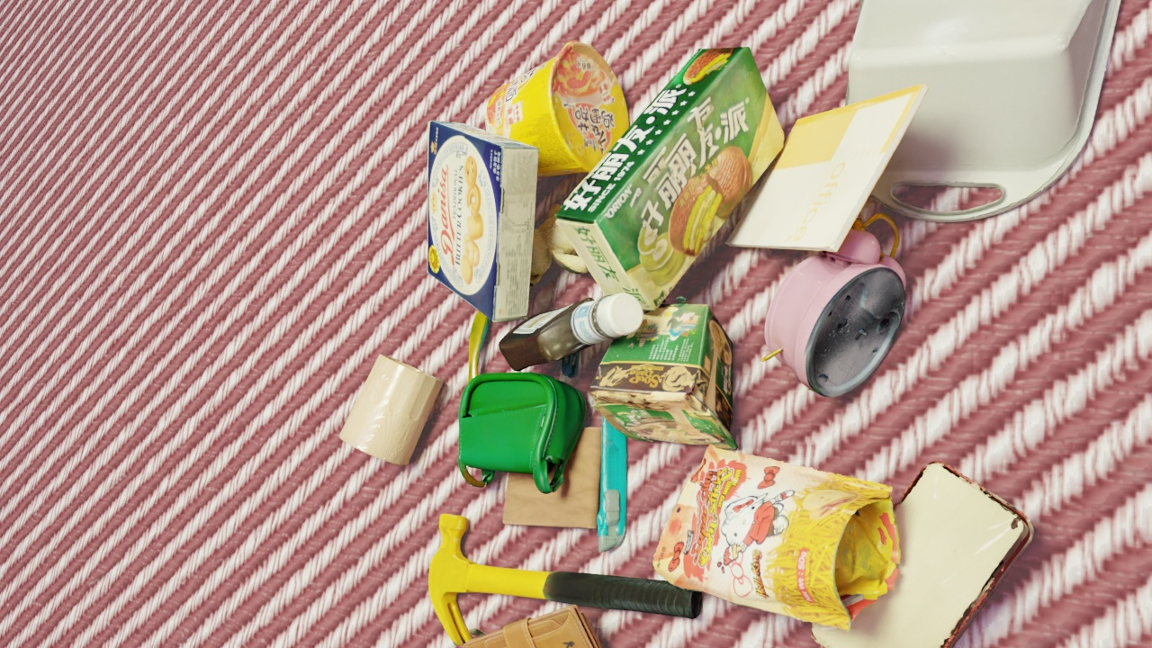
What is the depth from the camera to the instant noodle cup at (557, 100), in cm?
90.7
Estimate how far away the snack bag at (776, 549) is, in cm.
65.8
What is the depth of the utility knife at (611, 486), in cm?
80.7
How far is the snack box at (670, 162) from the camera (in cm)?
75.9
